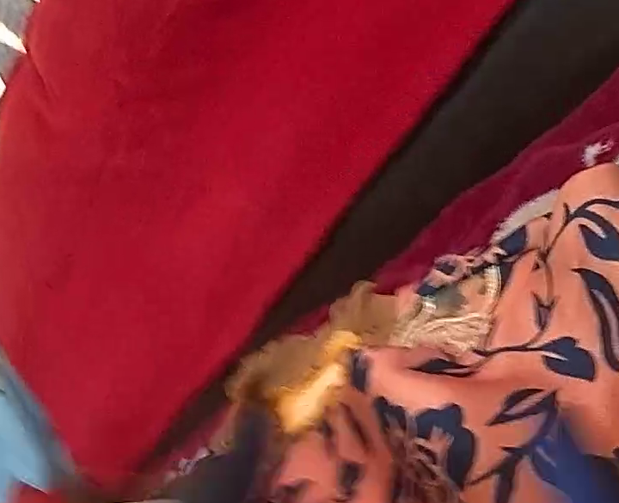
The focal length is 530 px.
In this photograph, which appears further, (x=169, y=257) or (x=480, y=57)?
(x=169, y=257)

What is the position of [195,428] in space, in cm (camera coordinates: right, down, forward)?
(-13.4, 19.8, 56.5)

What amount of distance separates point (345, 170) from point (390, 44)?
0.09m

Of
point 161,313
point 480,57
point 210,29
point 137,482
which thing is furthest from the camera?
point 137,482

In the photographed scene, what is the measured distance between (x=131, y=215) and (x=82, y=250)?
11.1 centimetres

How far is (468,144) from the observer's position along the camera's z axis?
30.2cm

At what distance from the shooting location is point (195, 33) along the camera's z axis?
389mm

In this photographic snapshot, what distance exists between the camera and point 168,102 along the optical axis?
1.390ft

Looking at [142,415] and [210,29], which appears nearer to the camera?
[210,29]

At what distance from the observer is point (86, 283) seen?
572mm

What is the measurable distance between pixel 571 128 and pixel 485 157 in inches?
2.79

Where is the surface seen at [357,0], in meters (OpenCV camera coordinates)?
(0.026, -0.164, 0.316)

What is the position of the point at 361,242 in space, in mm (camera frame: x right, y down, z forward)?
(36, -6, 363)

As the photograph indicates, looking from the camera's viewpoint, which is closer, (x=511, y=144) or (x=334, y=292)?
(x=511, y=144)

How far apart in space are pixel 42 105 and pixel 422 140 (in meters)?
0.42

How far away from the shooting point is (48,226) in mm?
574

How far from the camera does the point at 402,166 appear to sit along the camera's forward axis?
331mm

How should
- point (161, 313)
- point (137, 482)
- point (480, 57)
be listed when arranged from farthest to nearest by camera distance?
1. point (137, 482)
2. point (161, 313)
3. point (480, 57)

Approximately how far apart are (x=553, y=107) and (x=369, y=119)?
118mm

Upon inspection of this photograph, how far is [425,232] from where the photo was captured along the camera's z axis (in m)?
0.31

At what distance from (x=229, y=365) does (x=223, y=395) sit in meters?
0.04

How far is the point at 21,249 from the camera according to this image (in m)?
0.63

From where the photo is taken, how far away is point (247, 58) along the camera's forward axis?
0.38 m
